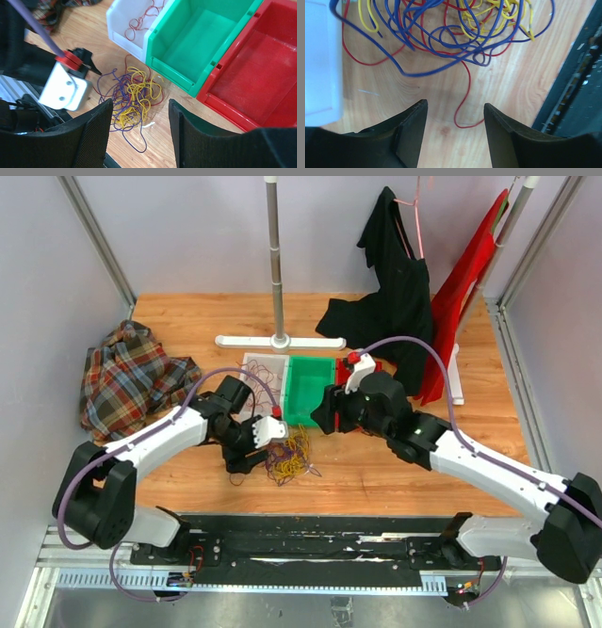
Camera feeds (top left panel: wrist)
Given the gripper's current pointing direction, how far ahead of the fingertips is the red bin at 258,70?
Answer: 4.3in.
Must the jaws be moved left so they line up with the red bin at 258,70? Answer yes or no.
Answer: No.
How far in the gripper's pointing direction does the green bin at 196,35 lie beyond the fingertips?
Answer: 7.9in.
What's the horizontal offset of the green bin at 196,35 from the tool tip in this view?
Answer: Right by 4.3in.
